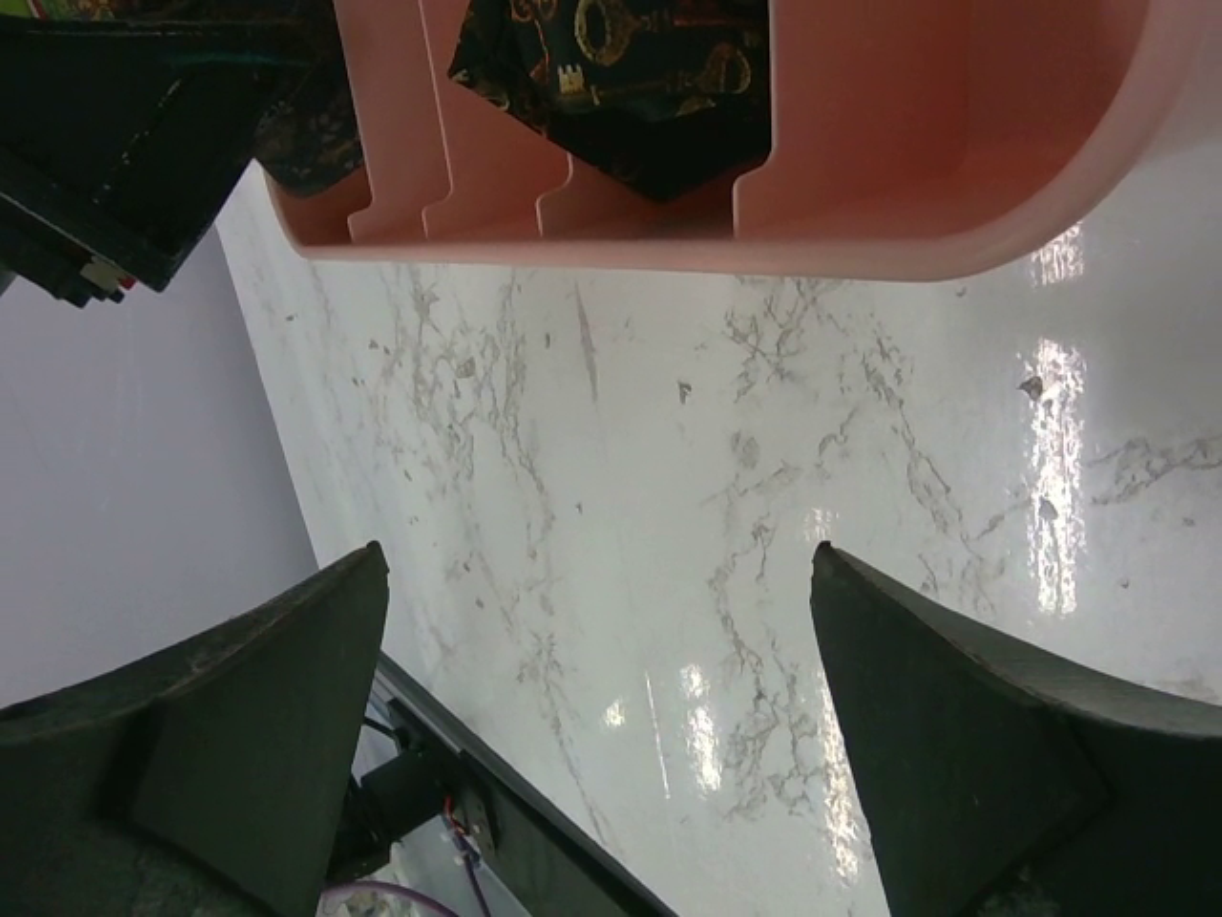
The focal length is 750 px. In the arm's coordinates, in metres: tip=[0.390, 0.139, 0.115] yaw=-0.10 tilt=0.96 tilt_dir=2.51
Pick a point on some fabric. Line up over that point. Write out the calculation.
Fabric: at (646, 86)
Spot straight below the gripper: (884, 435)
Gap right in the image ≈ 0.004 m
Gap up in the image ≈ 0.086 m
Image right, in the arm's axes = (cos(yaw), sin(yaw)) = (cos(-0.10), sin(-0.10)) = (0.995, -0.100)
Image up, in the arm's axes = (-sin(yaw), cos(yaw)) = (0.100, 0.995)
Move = gap right · image right + gap up · image up = 0.004 · (0.995, -0.100) + 0.086 · (0.100, 0.995) = (0.013, 0.085) m
Target = tip + move = (0.390, 0.139) + (0.013, 0.085) = (0.403, 0.224) m
Distance to move = √(0.013² + 0.085²) = 0.086 m
Lined up before the move (within 0.02 m)? 0.086 ≥ 0.02, so no
